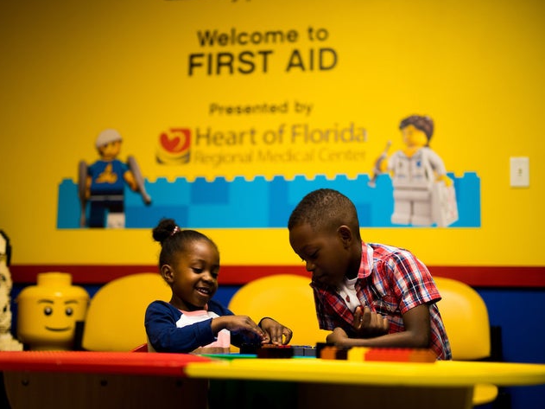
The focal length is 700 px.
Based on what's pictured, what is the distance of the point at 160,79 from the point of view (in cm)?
379

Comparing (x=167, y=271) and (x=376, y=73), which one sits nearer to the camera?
(x=167, y=271)

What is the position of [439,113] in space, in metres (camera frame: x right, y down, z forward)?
(0.82, -0.45, 3.46)

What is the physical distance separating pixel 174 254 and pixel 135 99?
149cm

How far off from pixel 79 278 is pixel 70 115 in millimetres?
905

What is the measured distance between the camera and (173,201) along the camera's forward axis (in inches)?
144

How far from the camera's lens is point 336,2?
364 centimetres

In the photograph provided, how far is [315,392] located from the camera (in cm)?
154

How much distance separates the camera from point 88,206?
3.75 meters

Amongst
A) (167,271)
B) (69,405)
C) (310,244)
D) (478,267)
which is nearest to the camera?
(69,405)

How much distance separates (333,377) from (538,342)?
7.91ft

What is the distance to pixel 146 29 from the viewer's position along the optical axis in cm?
384

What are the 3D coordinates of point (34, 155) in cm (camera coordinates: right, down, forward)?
(-132, -27, 389)

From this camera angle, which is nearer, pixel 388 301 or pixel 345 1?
pixel 388 301

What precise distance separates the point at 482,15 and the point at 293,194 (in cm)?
129

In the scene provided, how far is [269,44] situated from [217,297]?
1.35 m

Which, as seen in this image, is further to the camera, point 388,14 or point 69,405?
point 388,14

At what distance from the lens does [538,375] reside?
1.17m

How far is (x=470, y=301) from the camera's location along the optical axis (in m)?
3.02

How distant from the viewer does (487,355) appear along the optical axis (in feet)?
9.70

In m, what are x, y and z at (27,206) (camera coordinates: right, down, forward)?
(-1.34, 0.01, 3.84)

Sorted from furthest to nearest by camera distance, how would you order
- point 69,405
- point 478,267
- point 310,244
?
point 478,267, point 310,244, point 69,405

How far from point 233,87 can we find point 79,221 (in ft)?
3.57
